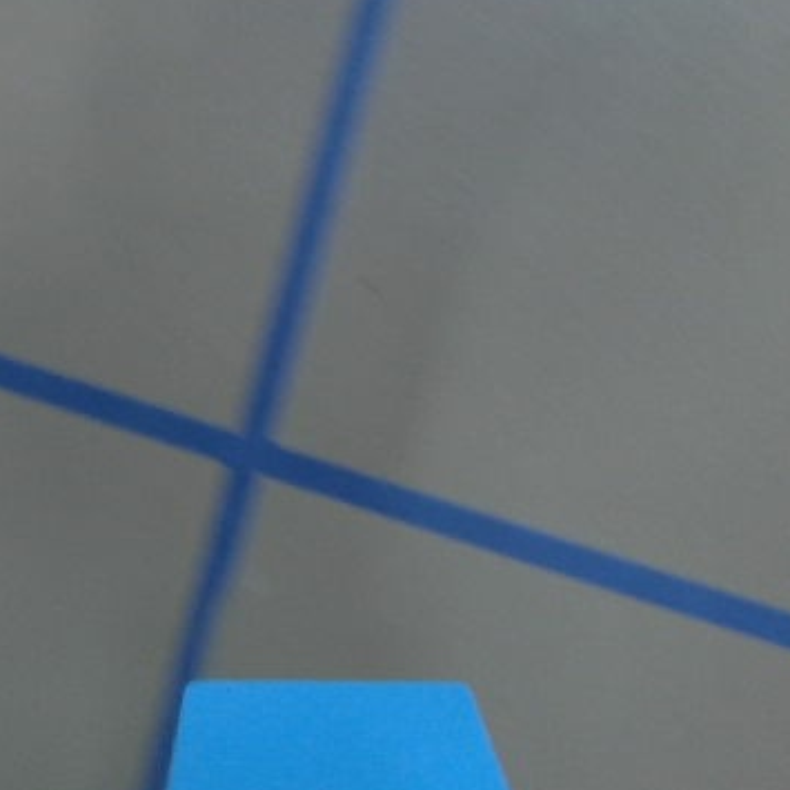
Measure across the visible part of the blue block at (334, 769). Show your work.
Physical span ≈ 4.6 cm
Endpoints: (172, 769), (499, 769)
Span in the image = 499 - 172 = 327 px
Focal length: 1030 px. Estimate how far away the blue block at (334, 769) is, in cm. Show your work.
Distance = focal length * physical span / span in the image = 1030 * 4.6 / 327 = 14.5 cm
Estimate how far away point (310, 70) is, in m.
0.297
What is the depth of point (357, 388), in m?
0.300
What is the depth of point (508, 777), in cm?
30.0
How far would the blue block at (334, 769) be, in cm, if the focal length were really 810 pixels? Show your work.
Distance = focal length * physical span / span in the image = 810 * 4.6 / 327 = 11.4 cm
